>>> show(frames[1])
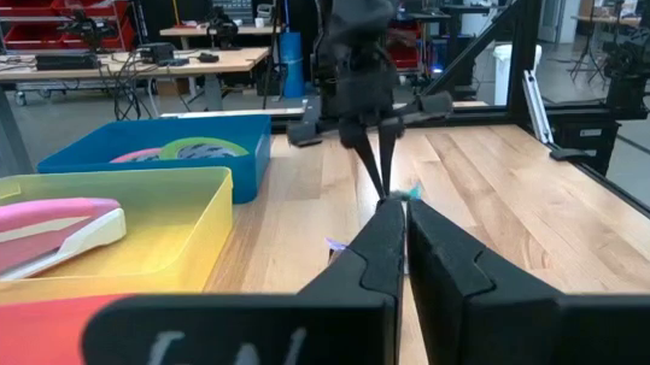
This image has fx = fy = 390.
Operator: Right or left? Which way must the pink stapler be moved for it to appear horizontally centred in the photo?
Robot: right
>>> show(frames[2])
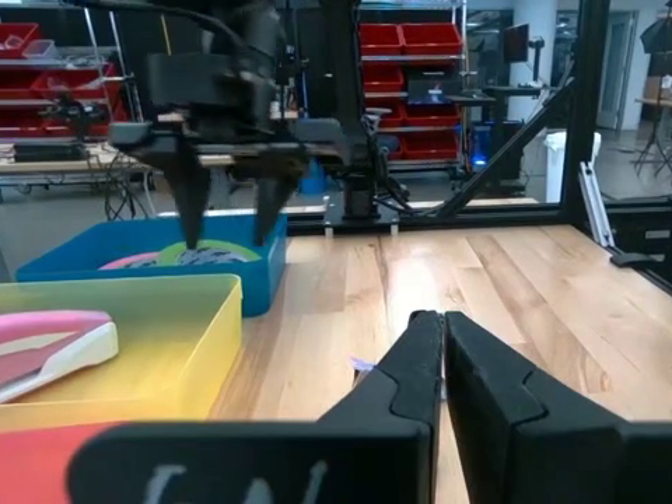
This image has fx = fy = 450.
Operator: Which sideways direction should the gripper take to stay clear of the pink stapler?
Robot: right
